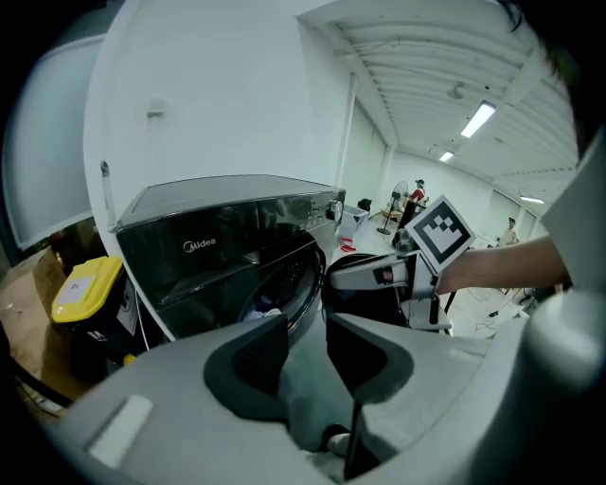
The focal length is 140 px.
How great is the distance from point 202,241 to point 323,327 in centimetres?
94.2

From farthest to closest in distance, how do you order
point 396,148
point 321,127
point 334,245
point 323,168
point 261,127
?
point 396,148
point 323,168
point 321,127
point 261,127
point 334,245

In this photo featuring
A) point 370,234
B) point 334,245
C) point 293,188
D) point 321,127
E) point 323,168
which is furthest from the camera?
point 370,234

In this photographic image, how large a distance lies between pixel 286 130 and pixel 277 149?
0.600ft

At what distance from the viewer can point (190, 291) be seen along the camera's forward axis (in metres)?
0.19

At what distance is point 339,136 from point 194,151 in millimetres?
1656

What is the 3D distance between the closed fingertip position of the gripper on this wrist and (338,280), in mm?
101

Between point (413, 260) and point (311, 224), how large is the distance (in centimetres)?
26.6

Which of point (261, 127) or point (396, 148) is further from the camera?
point (396, 148)

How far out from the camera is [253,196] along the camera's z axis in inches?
9.18

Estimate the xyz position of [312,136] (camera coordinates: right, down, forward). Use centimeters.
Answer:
(7.9, -107.1, 121.9)

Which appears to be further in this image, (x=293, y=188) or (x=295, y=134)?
(x=295, y=134)

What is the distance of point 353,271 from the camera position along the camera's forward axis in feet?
0.61

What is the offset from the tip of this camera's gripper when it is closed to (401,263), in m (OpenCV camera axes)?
(0.111, -0.030, 0.045)

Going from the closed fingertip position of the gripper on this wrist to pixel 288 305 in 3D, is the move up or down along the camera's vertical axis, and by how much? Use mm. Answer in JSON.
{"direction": "down", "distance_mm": 223}

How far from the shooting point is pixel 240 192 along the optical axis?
0.25 metres

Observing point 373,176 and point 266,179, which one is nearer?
point 266,179

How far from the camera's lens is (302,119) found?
1.02 meters

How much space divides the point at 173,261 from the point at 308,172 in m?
1.48

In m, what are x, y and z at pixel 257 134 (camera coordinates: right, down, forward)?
(-0.332, -0.760, 0.818)

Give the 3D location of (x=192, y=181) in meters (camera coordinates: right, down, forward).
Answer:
(-0.402, -0.227, 0.408)

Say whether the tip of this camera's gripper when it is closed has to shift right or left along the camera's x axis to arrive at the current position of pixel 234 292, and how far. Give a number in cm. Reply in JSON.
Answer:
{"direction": "left", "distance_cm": 14.9}

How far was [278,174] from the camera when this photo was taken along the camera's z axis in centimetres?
112.8

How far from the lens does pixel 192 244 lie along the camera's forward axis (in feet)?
0.56

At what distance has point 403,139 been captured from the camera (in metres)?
3.34

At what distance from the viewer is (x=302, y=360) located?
679mm

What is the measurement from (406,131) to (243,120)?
4384mm
